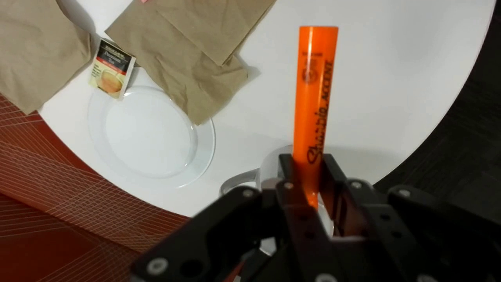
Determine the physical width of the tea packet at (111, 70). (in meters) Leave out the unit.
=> 0.052
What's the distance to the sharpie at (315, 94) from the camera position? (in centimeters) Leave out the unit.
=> 13.3
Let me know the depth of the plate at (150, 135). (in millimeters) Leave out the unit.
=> 405
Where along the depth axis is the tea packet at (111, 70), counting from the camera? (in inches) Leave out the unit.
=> 14.3
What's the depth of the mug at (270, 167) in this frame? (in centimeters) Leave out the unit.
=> 34.2
